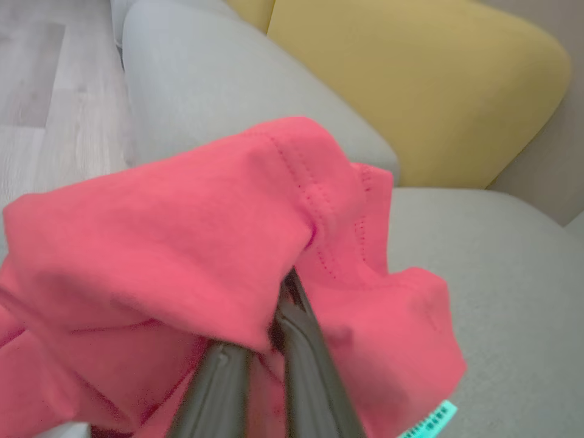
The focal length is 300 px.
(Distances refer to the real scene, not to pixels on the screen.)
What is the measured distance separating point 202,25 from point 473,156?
1019mm

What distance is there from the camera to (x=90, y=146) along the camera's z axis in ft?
3.041

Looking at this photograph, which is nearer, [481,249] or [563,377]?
[563,377]

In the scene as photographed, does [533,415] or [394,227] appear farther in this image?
[394,227]

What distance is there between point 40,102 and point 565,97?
1607 mm

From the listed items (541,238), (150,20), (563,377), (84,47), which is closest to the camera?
(563,377)

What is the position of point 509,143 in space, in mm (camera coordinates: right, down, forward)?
(550, -191, 811)

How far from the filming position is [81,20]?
1756 millimetres

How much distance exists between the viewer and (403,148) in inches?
32.69

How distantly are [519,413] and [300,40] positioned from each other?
1.307m

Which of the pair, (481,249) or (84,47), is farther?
(84,47)

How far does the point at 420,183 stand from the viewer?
0.820 metres

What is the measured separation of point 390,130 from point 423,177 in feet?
0.534

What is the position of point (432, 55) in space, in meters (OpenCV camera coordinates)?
(0.346, -0.405, 0.773)

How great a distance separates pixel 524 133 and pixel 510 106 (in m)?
0.131

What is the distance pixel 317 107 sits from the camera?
2.698 feet

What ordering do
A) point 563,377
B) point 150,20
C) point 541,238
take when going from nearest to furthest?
1. point 563,377
2. point 541,238
3. point 150,20

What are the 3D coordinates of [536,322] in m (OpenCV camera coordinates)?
(0.318, 0.135, 0.417)

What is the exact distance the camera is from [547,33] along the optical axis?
826mm

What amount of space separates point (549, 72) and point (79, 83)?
157.2 cm

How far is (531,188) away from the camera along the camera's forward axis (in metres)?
0.852

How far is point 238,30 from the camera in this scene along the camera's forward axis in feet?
3.958

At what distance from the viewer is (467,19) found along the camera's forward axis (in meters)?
0.759
